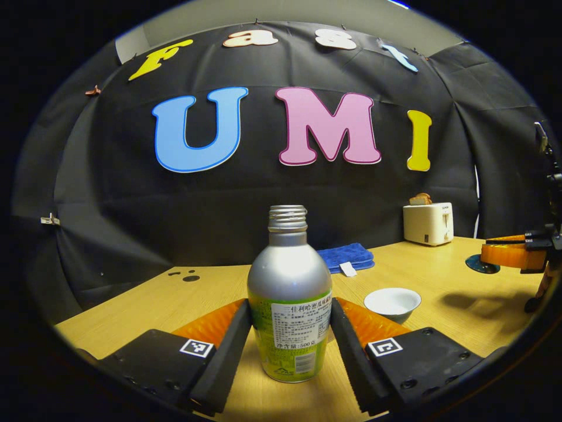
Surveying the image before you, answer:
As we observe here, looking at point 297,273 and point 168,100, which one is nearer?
point 297,273

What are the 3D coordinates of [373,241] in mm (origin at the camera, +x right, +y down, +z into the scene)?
(361, 136, 662)

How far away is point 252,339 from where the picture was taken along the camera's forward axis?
20.2 cm

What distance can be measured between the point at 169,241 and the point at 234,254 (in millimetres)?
226

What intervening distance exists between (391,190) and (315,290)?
0.69 metres

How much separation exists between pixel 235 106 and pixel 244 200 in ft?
1.11

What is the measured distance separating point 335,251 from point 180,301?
0.49m

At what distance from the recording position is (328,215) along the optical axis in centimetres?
60.9

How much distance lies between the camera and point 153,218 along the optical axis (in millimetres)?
505

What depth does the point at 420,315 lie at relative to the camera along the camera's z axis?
0.18 m

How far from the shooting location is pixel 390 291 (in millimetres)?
210

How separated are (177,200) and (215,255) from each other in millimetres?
230

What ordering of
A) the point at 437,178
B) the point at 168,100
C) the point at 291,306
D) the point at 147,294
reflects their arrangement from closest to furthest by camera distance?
1. the point at 291,306
2. the point at 147,294
3. the point at 168,100
4. the point at 437,178

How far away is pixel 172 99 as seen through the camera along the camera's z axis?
1.505 ft

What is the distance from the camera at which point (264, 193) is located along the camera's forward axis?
0.55 m

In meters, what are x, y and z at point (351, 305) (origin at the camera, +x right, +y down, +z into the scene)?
(0.051, 0.079, 0.115)

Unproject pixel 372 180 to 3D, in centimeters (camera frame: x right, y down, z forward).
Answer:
(33.3, -12.9, 61.8)

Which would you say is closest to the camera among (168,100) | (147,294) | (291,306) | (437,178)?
(291,306)

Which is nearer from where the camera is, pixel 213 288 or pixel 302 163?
pixel 213 288

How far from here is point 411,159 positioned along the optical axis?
633 mm

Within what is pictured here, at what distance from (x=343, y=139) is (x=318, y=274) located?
58.9cm

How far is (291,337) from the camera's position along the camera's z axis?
9.7cm
